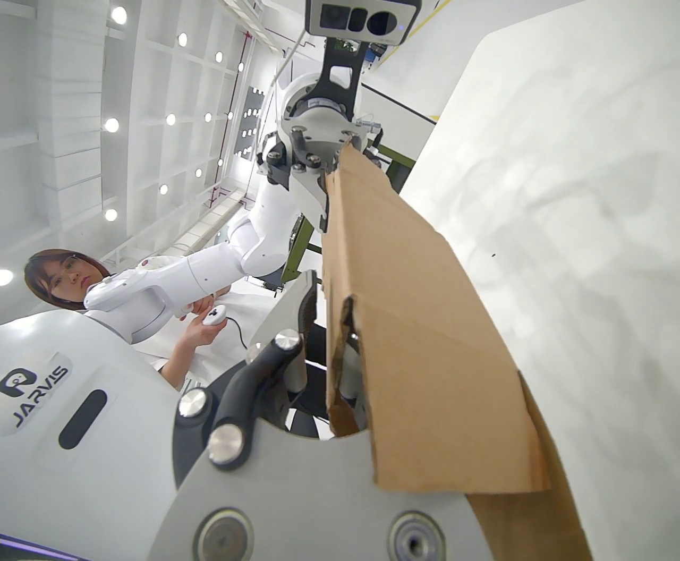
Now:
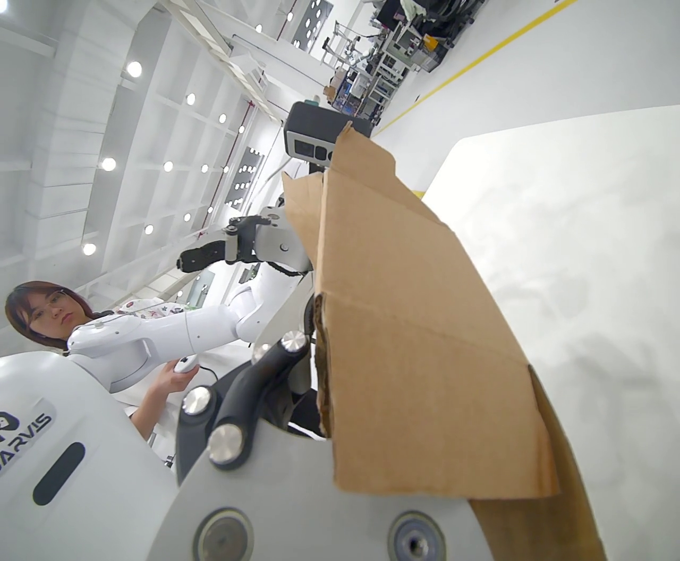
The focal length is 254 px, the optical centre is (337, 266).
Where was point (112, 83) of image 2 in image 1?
[100, 35]
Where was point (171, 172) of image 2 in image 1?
[174, 125]
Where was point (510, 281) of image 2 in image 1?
[543, 200]
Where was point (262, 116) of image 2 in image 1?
[261, 47]
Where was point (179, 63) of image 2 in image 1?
[164, 0]
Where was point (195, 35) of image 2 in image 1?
out of view
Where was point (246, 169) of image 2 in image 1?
[251, 112]
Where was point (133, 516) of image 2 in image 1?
[161, 452]
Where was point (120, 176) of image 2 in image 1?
[126, 136]
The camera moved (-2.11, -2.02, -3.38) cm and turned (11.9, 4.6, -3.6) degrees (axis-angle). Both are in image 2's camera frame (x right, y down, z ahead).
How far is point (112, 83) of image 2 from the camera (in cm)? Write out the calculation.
In image 1: (100, 35)
Lens distortion: too large to triangulate
Estimated depth ≈ 319.0 cm
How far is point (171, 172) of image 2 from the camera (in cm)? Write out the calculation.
In image 1: (174, 125)
Lens distortion: too large to triangulate
Estimated depth ≈ 501.8 cm
